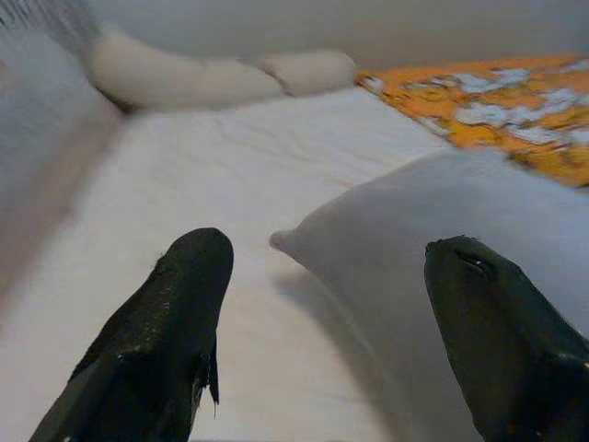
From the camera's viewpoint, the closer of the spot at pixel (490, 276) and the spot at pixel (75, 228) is the spot at pixel (490, 276).
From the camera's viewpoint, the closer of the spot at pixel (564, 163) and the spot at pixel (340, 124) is the spot at pixel (564, 163).
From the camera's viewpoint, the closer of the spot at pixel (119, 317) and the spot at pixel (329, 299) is the spot at pixel (119, 317).
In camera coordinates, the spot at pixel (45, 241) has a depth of 51.9 cm.
